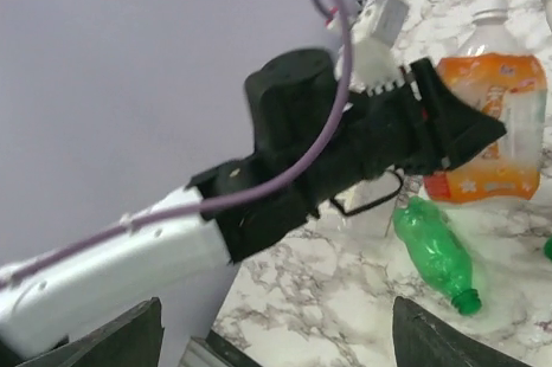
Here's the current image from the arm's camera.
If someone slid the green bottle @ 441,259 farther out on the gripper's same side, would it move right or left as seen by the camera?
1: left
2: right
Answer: 2
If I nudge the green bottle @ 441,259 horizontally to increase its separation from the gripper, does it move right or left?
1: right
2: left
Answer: 1
